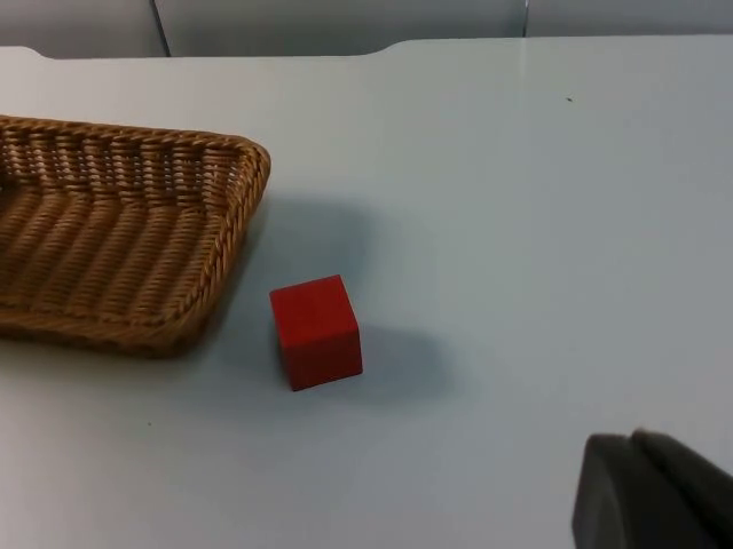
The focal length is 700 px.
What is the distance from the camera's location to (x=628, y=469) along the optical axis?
103mm

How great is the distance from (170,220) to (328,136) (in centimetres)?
17.5

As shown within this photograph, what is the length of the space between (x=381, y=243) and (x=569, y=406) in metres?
0.197

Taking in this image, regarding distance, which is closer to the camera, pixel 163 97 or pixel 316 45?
pixel 163 97

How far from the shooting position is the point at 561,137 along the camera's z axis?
2.098ft

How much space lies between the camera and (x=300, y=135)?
0.662m

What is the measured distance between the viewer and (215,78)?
28.95 inches

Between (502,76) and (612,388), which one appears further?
(502,76)

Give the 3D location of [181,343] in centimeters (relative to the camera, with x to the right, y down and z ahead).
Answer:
(-12.7, 3.4, 48.2)

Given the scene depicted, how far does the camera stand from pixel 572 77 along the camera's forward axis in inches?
27.73

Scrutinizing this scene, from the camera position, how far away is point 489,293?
51.8 centimetres

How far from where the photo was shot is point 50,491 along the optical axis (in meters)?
0.429

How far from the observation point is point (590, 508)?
0.375 feet

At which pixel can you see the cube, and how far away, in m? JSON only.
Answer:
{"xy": [316, 333], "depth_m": 0.436}

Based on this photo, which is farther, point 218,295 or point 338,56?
point 338,56

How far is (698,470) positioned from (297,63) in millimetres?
711

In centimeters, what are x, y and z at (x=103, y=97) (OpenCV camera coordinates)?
(-26.7, -20.2, 72.0)

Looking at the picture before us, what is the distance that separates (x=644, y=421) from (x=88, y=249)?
0.425m
